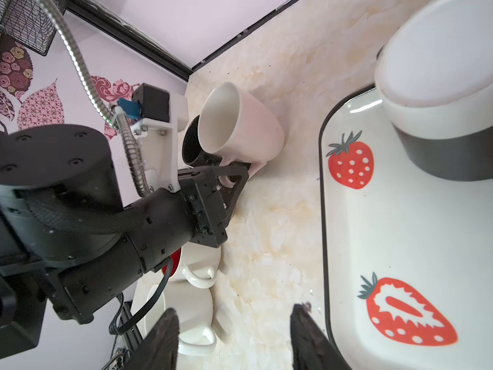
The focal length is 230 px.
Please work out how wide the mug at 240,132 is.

approx. 12 cm

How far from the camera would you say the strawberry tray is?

approx. 18 cm

